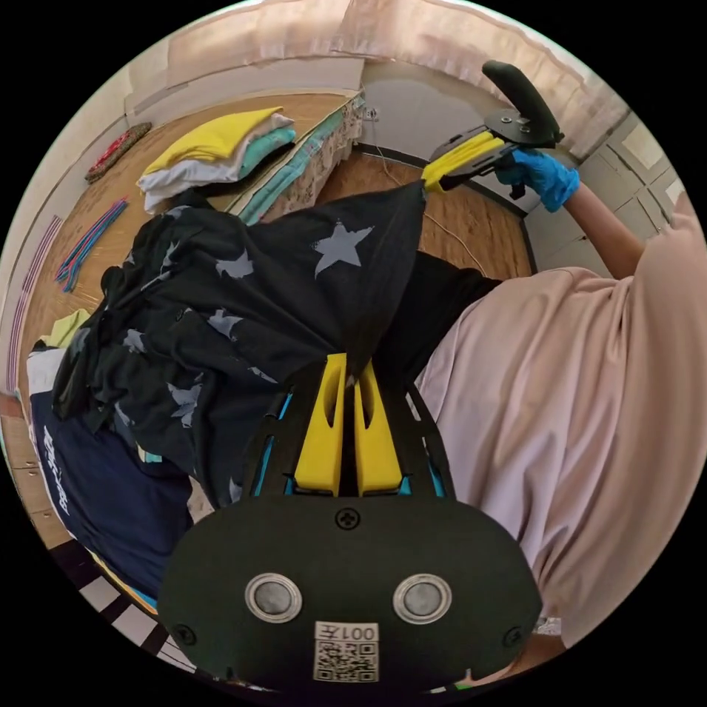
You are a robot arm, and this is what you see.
<question>Camera distance of the spot at pixel (x=499, y=471)?</question>
<answer>Seen from the camera, the spot at pixel (x=499, y=471) lies at a depth of 9.5 cm.</answer>
<question>From where the camera sits, does the spot at pixel (x=435, y=315) lie nearer than the spot at pixel (x=498, y=301)? Answer yes or no.</question>
<answer>No</answer>
<question>Which has more distance from the camera: the spot at pixel (x=286, y=433) or the spot at pixel (x=491, y=434)?</question>
<answer>Of the spot at pixel (x=491, y=434) and the spot at pixel (x=286, y=433), the one sitting further away is the spot at pixel (x=491, y=434).</answer>
<question>Is the spot at pixel (x=474, y=437) less than 6 cm from the camera? Answer yes or no.</question>
<answer>No</answer>
